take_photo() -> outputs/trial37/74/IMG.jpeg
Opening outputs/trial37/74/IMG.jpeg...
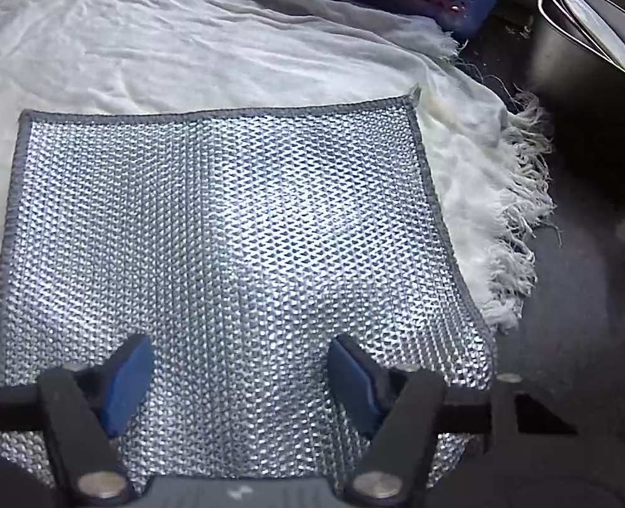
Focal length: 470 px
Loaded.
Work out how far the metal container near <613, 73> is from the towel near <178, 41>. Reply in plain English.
They're about 24.9 centimeters apart.
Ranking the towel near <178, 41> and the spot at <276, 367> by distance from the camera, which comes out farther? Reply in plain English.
Looks like the towel near <178, 41>.
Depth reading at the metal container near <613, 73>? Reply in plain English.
Roughly 20.5 centimeters.
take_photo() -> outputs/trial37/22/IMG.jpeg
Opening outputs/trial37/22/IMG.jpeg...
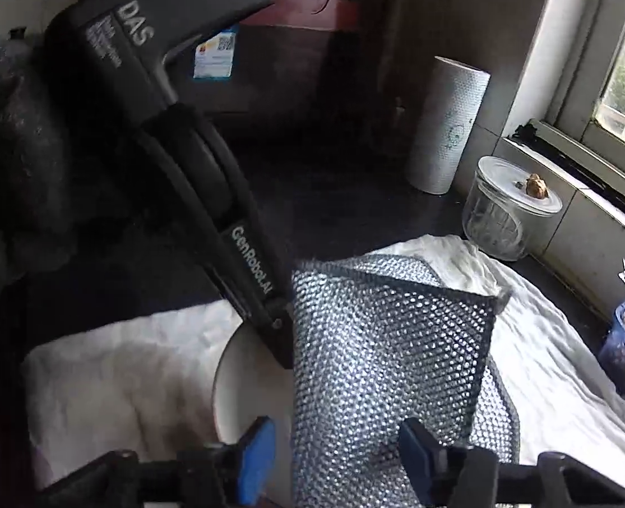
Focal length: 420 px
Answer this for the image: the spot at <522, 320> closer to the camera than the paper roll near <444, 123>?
yes
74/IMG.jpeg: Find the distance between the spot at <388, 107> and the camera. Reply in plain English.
The depth is 22.4 centimeters.
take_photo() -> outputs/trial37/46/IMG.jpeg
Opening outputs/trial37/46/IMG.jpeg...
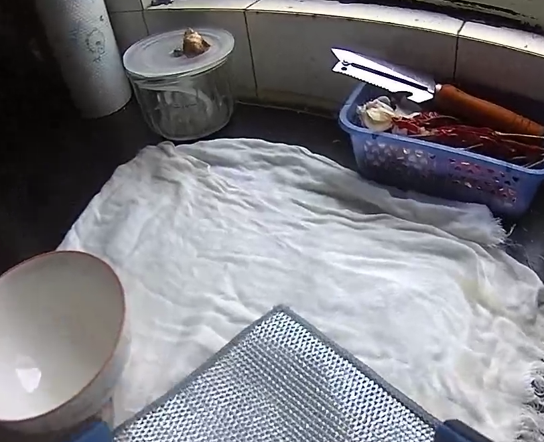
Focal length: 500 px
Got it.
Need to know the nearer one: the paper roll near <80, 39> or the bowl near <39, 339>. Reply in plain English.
The bowl is the nearer one.
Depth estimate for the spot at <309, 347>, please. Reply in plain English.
Somewhere near 29.0 centimeters.
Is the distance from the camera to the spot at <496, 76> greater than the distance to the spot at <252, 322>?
yes
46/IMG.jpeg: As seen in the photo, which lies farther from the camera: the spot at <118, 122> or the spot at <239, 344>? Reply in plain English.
Farther: the spot at <118, 122>
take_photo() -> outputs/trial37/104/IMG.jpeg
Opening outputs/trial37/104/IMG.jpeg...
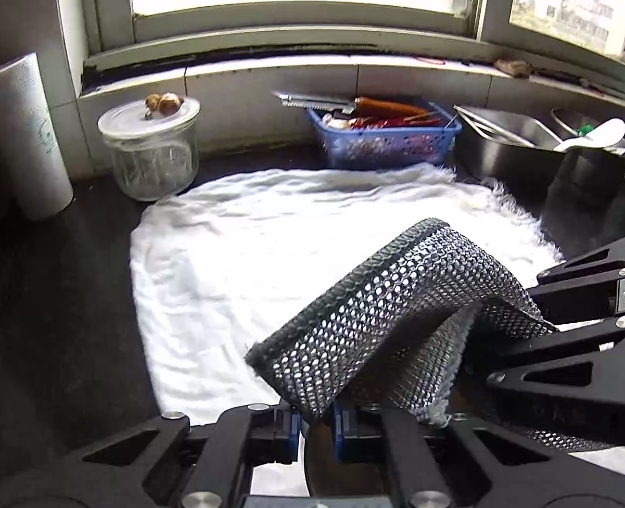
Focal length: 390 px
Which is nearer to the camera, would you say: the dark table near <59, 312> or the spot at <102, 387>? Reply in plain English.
The spot at <102, 387> is in front.
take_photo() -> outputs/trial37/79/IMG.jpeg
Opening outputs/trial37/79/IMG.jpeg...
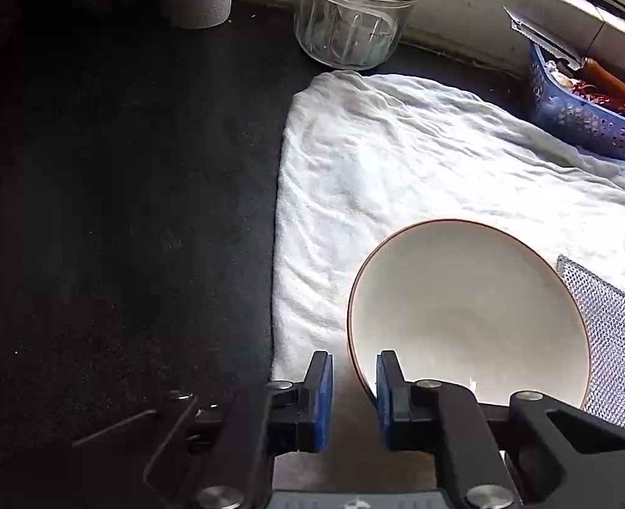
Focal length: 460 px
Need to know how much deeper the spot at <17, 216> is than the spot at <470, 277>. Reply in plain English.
I'd say 3.9 centimeters.
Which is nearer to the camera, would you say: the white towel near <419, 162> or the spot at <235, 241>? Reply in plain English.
the spot at <235, 241>
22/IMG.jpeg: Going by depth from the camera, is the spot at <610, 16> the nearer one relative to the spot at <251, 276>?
no
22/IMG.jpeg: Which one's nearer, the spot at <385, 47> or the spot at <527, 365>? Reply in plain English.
The spot at <527, 365> is the nearer one.
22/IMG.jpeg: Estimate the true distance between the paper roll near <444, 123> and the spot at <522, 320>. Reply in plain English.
I'd say 26.5 centimeters.
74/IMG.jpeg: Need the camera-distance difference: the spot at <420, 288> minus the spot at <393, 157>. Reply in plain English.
Roughly -3.0 centimeters.
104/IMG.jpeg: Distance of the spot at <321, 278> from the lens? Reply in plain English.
The camera is 29.2 centimeters from the spot at <321, 278>.
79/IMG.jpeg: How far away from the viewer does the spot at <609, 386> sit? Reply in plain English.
23.8 centimeters or so.
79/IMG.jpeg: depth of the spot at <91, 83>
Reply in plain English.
Estimated at 31.2 centimeters.
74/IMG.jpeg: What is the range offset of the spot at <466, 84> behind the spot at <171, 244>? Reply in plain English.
My estimate is 7.1 centimeters.
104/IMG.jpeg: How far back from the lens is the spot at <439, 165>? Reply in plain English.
About 43.8 centimeters from the camera.
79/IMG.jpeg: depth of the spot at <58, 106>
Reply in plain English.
The depth is 29.4 centimeters.
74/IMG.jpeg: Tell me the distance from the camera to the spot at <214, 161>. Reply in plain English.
Around 19.7 centimeters.
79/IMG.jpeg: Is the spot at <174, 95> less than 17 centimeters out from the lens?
no
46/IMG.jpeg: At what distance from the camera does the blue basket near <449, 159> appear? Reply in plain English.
33.8 centimeters.
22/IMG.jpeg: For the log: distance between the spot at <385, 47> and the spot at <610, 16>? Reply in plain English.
approx 33.7 centimeters
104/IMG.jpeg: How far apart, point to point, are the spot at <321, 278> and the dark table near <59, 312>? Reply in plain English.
Close to 21.4 centimeters.
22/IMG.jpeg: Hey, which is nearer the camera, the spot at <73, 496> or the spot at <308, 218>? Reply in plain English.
The spot at <73, 496> sits closer.
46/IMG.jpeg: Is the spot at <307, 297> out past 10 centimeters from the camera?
yes
